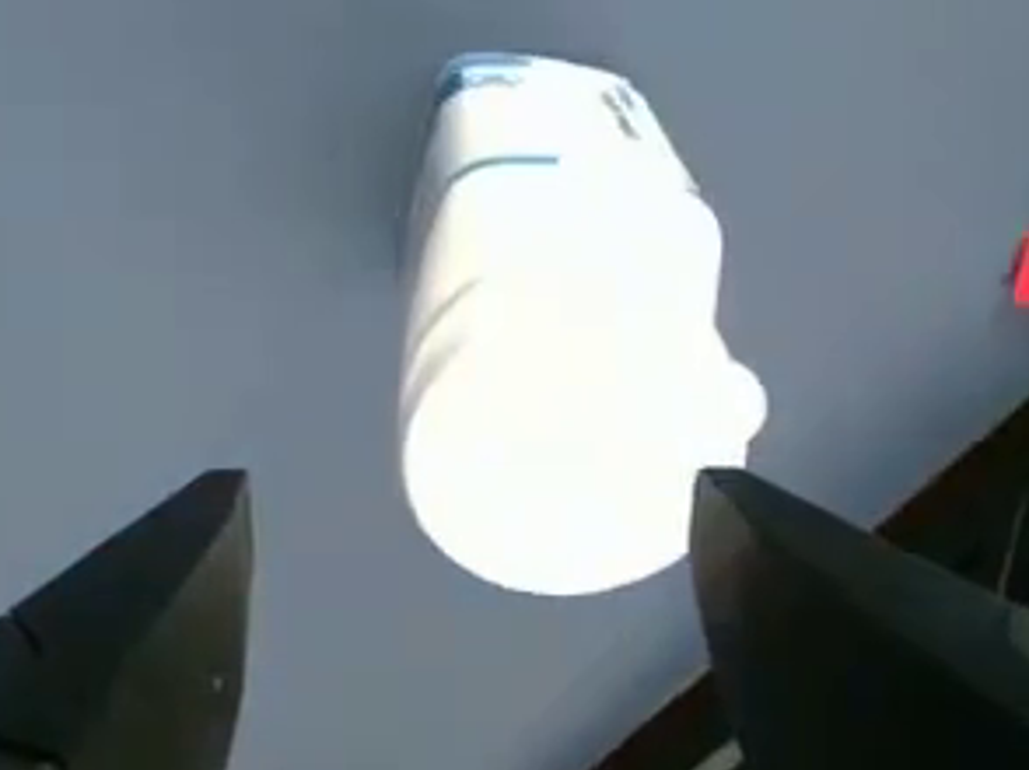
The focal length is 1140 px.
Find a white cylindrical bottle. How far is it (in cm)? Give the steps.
Location: (558, 362)
Opposite edges: (407, 315), (721, 338)
Apparent span = sqrt((721 - 407)^2 + (338 - 315)^2) = 315 px
True span: about 3.7 cm
Depth = focal length * true span / apparent span = 1140 * 3.7 / 315 = 13.4 cm
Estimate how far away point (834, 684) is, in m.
0.081
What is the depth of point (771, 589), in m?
0.089
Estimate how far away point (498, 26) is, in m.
0.192
